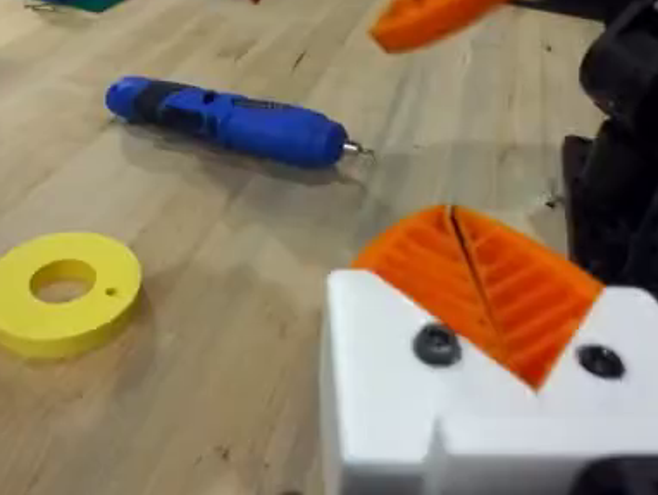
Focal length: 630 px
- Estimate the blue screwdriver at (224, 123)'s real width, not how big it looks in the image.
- 0.043m
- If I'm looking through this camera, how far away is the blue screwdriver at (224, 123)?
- 0.499m
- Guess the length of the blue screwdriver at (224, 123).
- 0.217m
